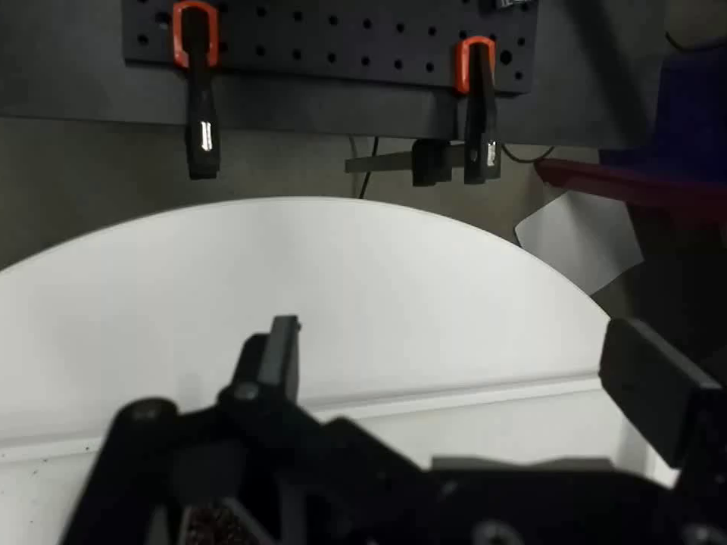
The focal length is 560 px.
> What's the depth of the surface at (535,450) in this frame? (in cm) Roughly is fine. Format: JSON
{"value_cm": 54}
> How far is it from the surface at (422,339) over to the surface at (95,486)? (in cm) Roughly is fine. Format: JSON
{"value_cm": 40}
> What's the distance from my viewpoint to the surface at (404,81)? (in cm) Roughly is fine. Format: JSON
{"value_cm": 41}
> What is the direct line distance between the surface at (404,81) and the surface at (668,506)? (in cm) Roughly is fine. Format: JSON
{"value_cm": 37}
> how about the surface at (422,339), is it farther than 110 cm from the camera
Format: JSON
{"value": false}
